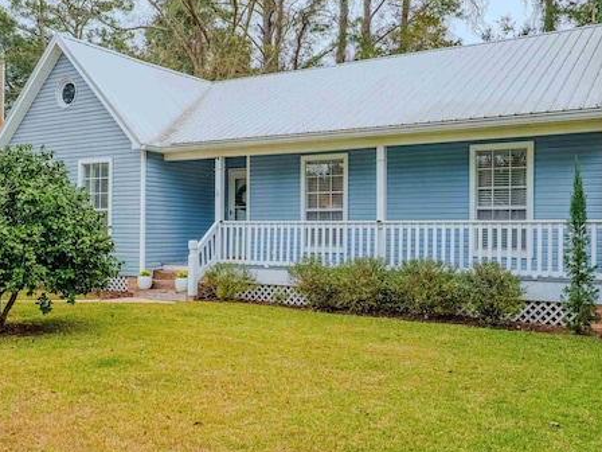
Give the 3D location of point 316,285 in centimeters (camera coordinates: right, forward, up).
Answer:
(27, 1074, -105)

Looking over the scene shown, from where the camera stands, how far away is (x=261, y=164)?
13.5m

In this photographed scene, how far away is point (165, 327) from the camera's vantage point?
27.9ft

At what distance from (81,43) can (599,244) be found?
38.7 feet

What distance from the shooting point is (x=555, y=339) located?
8.22 m

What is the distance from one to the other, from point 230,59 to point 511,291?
60.5 ft

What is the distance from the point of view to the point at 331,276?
10588mm

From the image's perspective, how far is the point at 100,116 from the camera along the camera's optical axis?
1359 cm

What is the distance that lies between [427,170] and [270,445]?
8.62m

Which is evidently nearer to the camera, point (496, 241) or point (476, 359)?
point (476, 359)

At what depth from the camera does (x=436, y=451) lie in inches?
158

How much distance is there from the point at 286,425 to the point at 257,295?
7.55 m

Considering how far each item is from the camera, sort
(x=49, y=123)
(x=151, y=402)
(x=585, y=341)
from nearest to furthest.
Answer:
(x=151, y=402)
(x=585, y=341)
(x=49, y=123)

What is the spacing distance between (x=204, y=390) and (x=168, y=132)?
933cm

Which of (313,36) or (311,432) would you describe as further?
(313,36)

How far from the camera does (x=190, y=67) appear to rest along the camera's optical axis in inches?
1063

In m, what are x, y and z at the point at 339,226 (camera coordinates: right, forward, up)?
(0.70, 11.35, -0.01)

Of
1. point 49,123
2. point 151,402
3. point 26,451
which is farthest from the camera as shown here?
point 49,123

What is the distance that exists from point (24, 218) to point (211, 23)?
20.6m

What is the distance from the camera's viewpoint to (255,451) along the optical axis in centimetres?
394

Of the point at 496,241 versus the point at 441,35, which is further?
the point at 441,35

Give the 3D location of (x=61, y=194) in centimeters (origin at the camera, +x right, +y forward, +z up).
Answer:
(-314, 784, 41)

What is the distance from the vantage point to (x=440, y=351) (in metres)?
7.24
